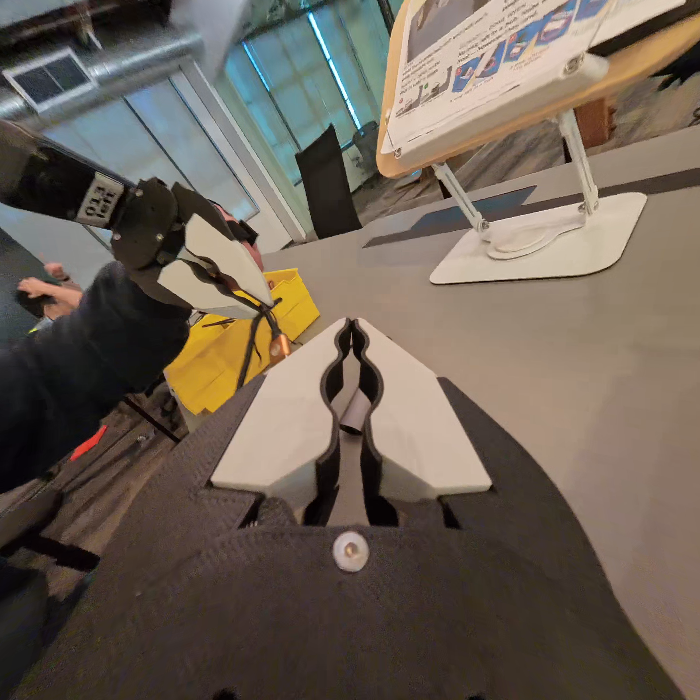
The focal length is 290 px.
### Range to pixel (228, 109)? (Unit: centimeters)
Roughly 449.8 centimeters

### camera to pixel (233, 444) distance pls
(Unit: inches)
Roughly 2.8 inches

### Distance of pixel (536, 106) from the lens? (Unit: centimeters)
Roughly 25.8 centimeters

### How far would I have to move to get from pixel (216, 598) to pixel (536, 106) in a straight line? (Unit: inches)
Roughly 14.9 inches

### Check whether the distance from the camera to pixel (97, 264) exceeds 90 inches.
Yep

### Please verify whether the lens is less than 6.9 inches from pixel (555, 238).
Nope

